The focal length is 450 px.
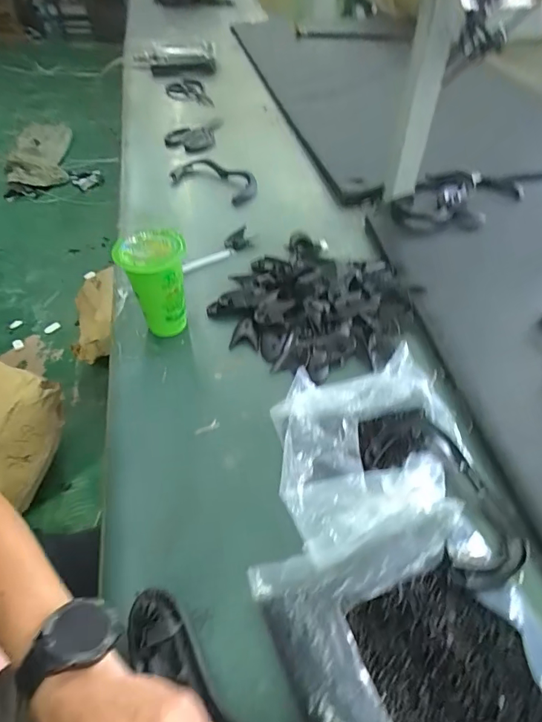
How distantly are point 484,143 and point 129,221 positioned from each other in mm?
690

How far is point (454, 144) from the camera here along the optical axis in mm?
824

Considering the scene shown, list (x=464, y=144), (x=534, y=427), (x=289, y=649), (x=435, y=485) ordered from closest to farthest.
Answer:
(x=289, y=649) → (x=435, y=485) → (x=534, y=427) → (x=464, y=144)

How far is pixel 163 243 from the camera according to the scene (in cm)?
57.2

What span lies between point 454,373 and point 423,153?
463mm

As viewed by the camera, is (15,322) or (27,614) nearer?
(27,614)

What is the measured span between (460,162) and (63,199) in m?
1.897

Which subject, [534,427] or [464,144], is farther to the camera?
[464,144]

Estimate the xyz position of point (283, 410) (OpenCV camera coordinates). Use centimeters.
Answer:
(1.5, 6.1, 53.5)

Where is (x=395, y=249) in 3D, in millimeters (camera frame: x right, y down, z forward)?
(210, -185, 752)

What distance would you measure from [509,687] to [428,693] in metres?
0.066

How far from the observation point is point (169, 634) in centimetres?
35.6

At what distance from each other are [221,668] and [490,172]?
930 millimetres

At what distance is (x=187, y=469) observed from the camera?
519mm

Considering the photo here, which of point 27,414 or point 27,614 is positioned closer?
point 27,614

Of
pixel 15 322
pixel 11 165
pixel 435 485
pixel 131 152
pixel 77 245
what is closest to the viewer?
pixel 435 485

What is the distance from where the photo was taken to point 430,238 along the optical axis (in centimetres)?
77.9

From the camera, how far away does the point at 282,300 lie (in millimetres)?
664

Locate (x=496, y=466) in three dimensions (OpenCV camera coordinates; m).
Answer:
(0.262, 0.123, 0.508)

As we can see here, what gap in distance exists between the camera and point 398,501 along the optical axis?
0.440 m

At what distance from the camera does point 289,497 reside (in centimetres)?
44.5

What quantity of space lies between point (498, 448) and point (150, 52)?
1.346m

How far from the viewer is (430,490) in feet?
1.468
